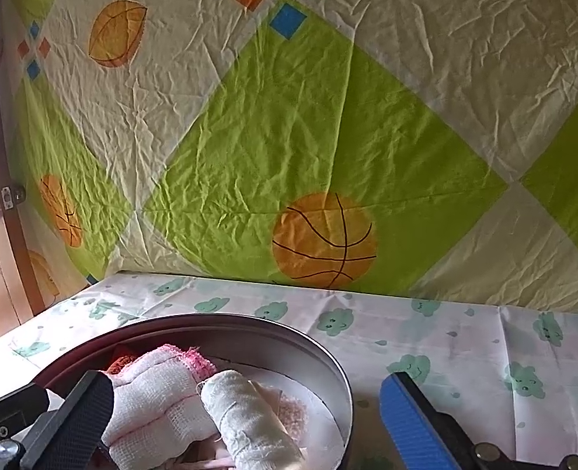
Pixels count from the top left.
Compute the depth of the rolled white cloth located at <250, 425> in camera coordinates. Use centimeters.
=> around 18.1 centimeters
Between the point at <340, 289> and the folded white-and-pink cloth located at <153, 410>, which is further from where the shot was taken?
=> the point at <340, 289>
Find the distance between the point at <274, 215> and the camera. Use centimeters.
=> around 48.4 centimeters
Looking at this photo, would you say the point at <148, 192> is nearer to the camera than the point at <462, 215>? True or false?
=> false
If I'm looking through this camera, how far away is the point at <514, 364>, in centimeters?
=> around 30.4 centimeters
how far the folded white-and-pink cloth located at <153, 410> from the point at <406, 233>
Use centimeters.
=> around 35.3 centimeters
